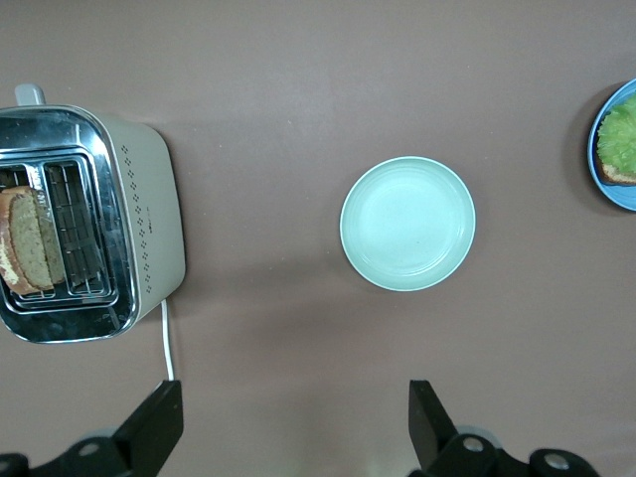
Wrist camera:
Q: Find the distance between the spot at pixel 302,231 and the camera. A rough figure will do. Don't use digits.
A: five hundred eighty-four millimetres
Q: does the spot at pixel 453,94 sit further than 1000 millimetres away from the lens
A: nope
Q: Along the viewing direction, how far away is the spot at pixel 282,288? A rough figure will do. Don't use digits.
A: six hundred millimetres
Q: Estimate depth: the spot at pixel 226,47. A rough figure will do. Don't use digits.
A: five hundred thirty-three millimetres
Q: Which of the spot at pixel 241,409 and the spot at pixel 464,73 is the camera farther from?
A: the spot at pixel 241,409
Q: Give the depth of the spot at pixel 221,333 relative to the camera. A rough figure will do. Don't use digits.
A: six hundred eleven millimetres
